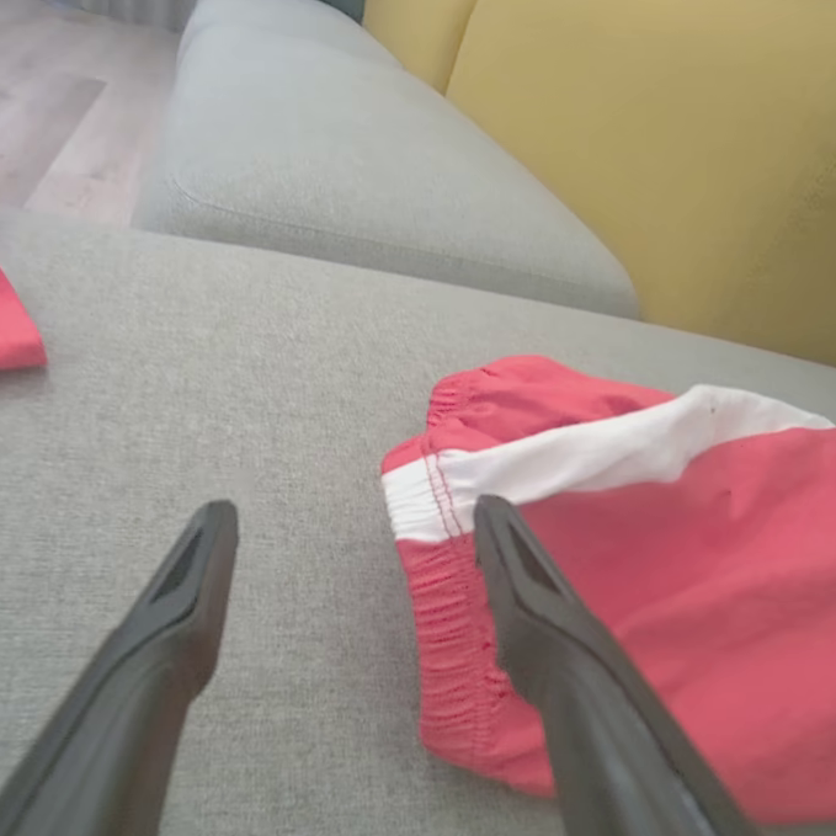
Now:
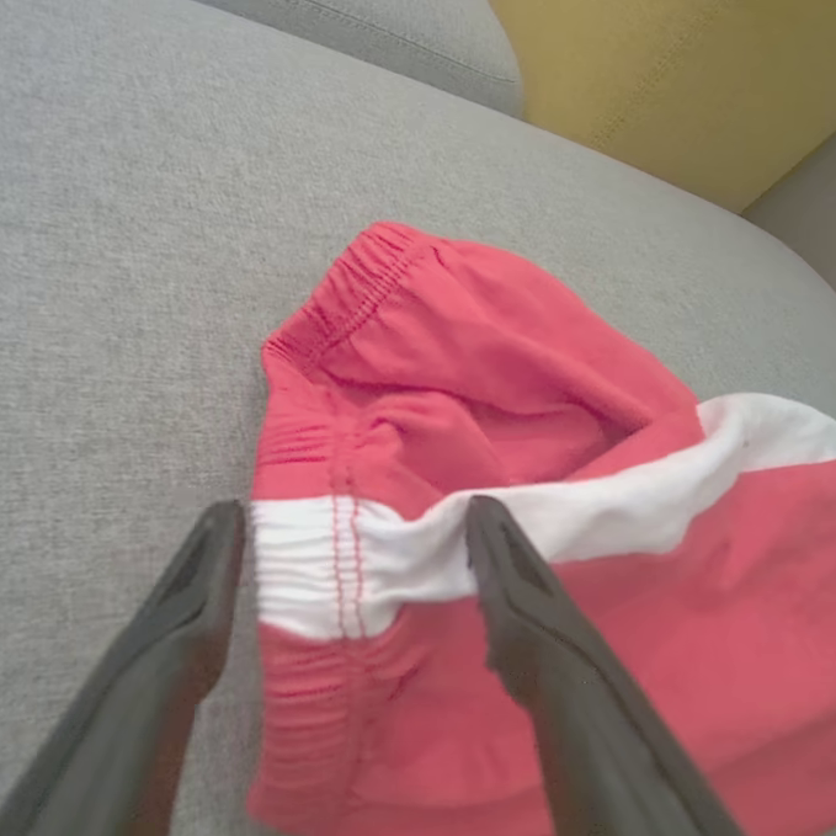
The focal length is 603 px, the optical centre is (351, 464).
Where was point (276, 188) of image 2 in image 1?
hidden
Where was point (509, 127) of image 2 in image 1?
[626, 328]
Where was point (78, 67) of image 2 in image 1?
[319, 318]
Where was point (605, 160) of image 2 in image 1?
[719, 345]
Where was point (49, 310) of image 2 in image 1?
[320, 462]
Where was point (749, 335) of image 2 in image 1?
out of view
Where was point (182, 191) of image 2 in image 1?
[392, 388]
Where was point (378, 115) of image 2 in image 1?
[520, 329]
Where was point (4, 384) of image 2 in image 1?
[298, 505]
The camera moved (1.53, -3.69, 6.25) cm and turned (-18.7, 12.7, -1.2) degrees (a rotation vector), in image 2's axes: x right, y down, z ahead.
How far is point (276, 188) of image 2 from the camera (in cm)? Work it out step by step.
Same point in image 1: hidden, so can't triangulate
Depth by eye ~ 21.7 cm
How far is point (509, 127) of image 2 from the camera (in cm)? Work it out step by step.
Same point in image 1: (626, 328)
Lens distortion: small
Corrected for the turn = (626, 328) rotated by (18.7, -12.7, 1.2) degrees = (506, 121)
Parallax in y = 121 - 127 = -6 px, too small to triangulate
Depth by eye ~ 37.1 cm
